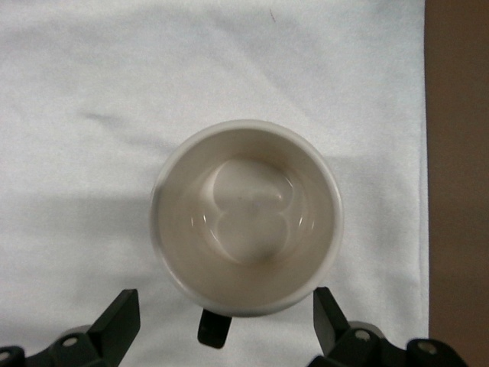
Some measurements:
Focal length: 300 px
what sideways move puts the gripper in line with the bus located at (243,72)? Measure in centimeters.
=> not found
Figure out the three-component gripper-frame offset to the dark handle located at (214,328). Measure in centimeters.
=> 0.8 to the left / 2.4 down / 0.4 forward
